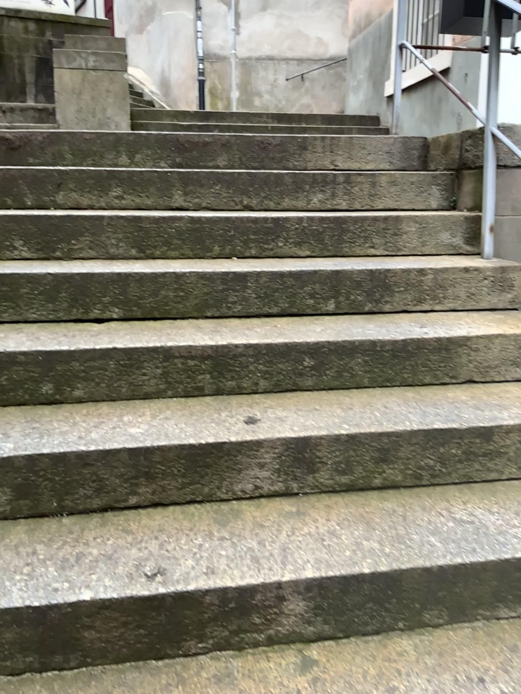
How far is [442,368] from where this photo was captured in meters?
1.81

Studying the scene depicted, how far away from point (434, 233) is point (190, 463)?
4.88 feet

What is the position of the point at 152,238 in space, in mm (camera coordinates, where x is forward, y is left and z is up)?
(2176, 403, 378)

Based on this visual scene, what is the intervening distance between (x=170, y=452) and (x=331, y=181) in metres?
1.65

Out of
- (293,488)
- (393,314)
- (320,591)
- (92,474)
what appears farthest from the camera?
(393,314)

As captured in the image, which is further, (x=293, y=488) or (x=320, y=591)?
(x=293, y=488)

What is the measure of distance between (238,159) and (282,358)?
4.48 feet

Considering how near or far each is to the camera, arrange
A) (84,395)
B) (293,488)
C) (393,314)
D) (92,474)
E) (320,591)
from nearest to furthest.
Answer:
(320,591), (92,474), (293,488), (84,395), (393,314)

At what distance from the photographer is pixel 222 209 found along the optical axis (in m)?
2.34

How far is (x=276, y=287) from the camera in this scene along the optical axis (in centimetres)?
199

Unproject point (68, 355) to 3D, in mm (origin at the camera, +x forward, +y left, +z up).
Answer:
(1632, 539, -44)

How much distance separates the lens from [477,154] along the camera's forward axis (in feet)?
8.20

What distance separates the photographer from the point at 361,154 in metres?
2.88

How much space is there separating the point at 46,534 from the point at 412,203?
77.8 inches

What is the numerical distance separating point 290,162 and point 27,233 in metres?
1.25

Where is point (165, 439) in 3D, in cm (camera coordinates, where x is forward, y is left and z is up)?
(144, 23, -25)

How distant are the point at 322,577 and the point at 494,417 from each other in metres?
0.70

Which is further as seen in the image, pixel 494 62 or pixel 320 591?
pixel 494 62

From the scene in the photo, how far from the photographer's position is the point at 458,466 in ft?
5.02

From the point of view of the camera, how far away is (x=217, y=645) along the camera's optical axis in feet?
3.88

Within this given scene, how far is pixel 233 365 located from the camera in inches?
67.3

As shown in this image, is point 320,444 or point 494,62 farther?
point 494,62

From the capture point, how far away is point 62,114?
13.1ft
